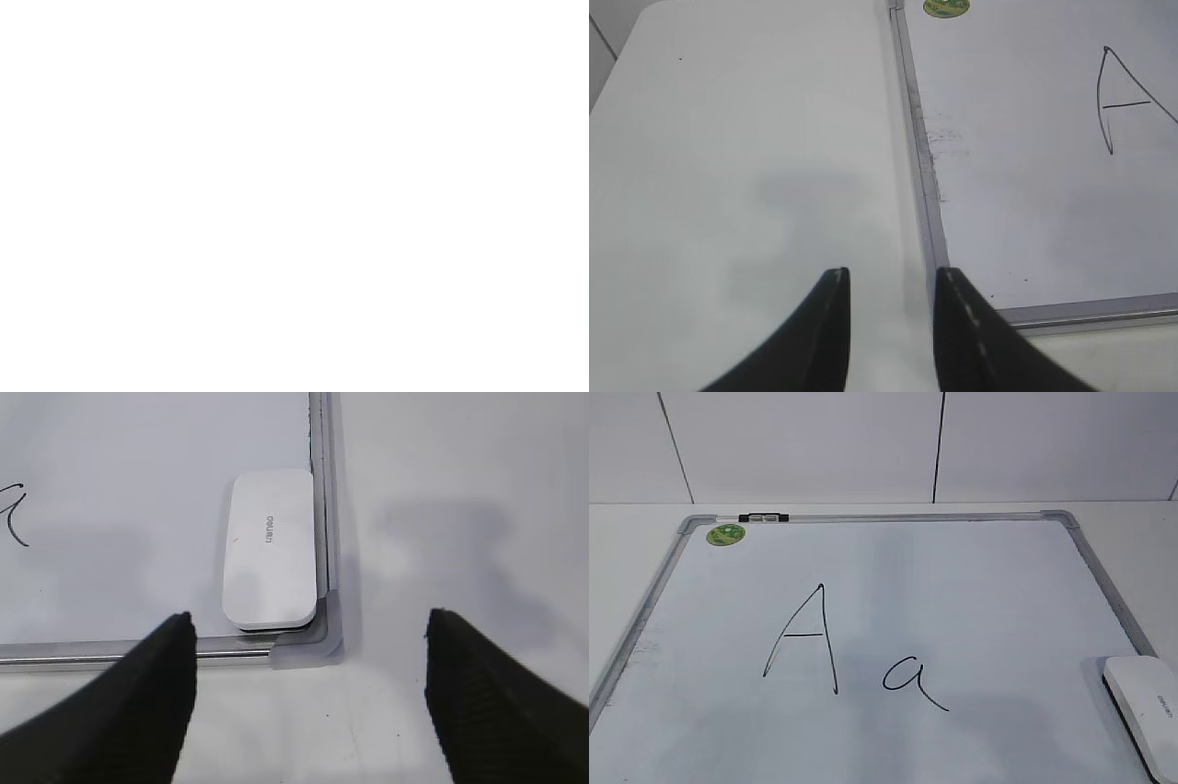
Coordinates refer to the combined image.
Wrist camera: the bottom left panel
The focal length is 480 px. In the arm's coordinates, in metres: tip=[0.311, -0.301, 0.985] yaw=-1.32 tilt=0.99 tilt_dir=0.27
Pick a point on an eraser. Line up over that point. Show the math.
Eraser: at (270, 547)
Spot straight below the gripper: (310, 758)
Offset right in the image ≈ -0.025 m
Offset up in the image ≈ 0.126 m
Image right, in the arm's axes = (cos(yaw), sin(yaw)) = (cos(-1.32), sin(-1.32)) = (0.248, -0.969)
Image up, in the arm's axes = (-sin(yaw), cos(yaw)) = (0.969, 0.248)
Move = offset right · image right + offset up · image up = -0.025 · (0.248, -0.969) + 0.126 · (0.969, 0.248) = (0.116, 0.055) m
New position = tip + move = (0.311, -0.301) + (0.116, 0.055) = (0.427, -0.246) m
Distance to move = √(0.116² + 0.055²) = 0.128 m
Already lined up (within 0.02 m)? 0.128 ≥ 0.02, so no
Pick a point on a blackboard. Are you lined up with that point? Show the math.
Blackboard: at (146, 441)
Spot straight below the gripper: (310, 758)
Offset right in the image ≈ -0.149 m
Offset up in the image ≈ 0.276 m
Image right, in the arm's axes = (cos(yaw), sin(yaw)) = (cos(-1.32), sin(-1.32)) = (0.248, -0.969)
Image up, in the arm's axes = (-sin(yaw), cos(yaw)) = (0.969, 0.248)
Move = offset right · image right + offset up · image up = -0.149 · (0.248, -0.969) + 0.276 · (0.969, 0.248) = (0.230, 0.213) m
New position = tip + move = (0.311, -0.301) + (0.230, 0.213) = (0.541, -0.088) m
Distance to move = √(0.230² + 0.213²) = 0.313 m
Lined up (within 0.02 m)? 0.313 ≥ 0.02, so no
